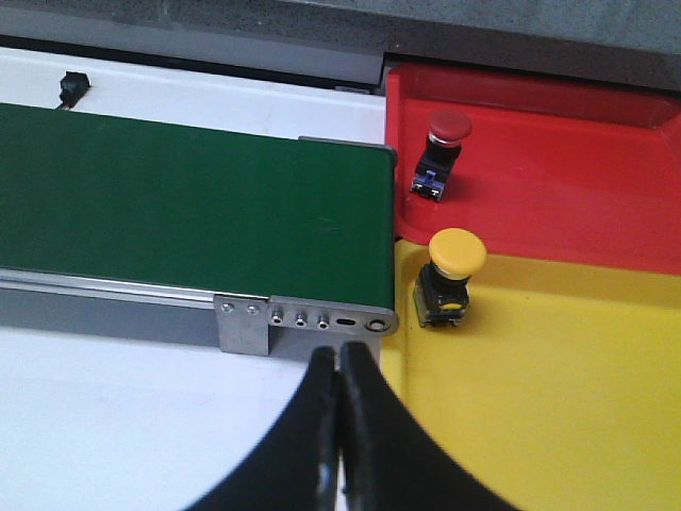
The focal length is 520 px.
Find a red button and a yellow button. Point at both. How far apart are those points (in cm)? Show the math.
Red button: pixel (450, 125), depth ≈ 43.1 cm
Yellow button: pixel (458, 250), depth ≈ 34.5 cm
Offset in the image plane ≈ 10.3 cm
Depth offset = 43.1 - 34.5 = 8.6 cm
Total distance = √(offset in the image plane² + depth offset²) = √(10.3² + 8.6²) = 13.4 cm
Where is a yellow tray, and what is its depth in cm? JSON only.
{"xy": [549, 394], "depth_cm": 36.6}
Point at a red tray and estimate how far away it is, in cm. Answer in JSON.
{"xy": [566, 175], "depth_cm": 51.9}
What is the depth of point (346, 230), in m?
0.36
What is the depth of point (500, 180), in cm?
50.7
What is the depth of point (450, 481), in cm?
6.5
